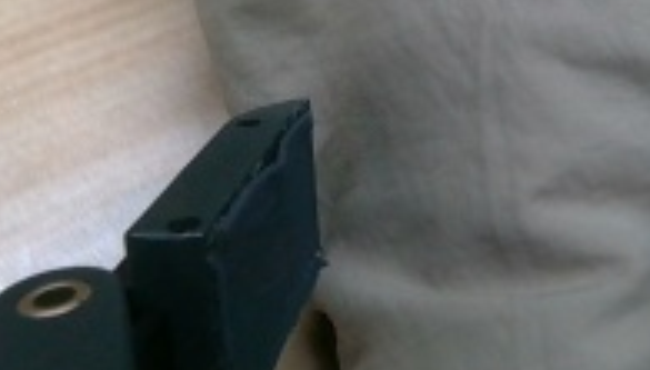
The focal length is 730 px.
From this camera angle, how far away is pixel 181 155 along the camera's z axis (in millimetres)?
126

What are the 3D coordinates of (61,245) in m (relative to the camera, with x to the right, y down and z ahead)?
(-0.039, 0.009, 0.121)

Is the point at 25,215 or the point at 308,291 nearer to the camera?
the point at 308,291

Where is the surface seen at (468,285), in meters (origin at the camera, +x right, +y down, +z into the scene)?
(0.017, 0.012, 0.085)

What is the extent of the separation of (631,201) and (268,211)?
0.145 feet

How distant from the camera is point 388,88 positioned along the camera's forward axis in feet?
0.288

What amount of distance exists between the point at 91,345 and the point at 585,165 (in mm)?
55

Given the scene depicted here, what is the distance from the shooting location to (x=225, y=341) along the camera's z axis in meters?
0.072

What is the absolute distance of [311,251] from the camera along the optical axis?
0.300ft

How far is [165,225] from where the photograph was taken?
0.236 ft

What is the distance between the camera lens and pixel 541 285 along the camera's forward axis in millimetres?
83

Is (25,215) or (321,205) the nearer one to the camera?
(321,205)

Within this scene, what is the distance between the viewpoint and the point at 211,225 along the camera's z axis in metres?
0.071

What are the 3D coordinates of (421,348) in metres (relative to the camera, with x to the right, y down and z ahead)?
(0.012, 0.019, 0.086)

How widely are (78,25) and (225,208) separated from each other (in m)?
0.078

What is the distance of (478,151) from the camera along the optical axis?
0.084 m

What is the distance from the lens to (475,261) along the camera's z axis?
0.085 meters
